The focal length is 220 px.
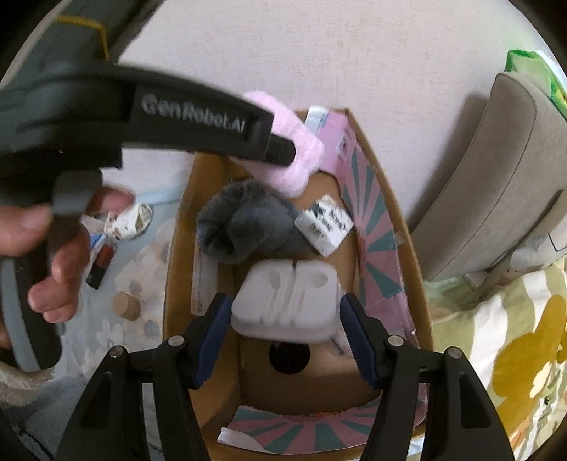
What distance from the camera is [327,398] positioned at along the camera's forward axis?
15.2 centimetres

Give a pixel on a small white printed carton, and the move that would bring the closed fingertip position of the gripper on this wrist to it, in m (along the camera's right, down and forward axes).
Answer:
[324, 223], offset (0.036, -0.052, 0.066)

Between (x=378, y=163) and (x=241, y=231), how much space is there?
121 mm

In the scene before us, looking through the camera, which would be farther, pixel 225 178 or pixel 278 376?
pixel 225 178

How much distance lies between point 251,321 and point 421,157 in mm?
334

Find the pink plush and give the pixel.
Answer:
(301, 159)

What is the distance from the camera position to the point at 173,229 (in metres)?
0.28

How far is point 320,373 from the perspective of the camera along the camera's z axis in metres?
0.17

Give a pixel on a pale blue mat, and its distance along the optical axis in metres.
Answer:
[141,255], 0.259 metres

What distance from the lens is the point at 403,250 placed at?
0.12 meters

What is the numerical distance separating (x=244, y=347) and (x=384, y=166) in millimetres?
306

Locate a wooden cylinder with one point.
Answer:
[127, 305]

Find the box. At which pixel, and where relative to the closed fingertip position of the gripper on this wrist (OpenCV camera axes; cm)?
(407, 248), offset (7.7, -3.1, -0.7)

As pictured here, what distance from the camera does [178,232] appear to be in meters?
0.15

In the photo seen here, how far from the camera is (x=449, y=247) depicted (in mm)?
293

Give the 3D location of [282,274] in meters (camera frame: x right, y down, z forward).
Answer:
(0.000, 0.019, 0.118)

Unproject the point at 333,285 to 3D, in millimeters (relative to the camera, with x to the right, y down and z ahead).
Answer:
(27, 25, 113)

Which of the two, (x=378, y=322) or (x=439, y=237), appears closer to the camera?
(x=378, y=322)

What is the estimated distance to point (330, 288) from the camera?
0.11m

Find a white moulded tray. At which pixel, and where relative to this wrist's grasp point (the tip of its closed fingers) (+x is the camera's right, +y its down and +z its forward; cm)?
(283, 298), offset (-0.1, -0.6, -1.9)

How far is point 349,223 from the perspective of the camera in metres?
0.22

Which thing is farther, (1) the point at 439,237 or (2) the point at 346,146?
(1) the point at 439,237

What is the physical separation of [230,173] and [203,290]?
16.2 cm
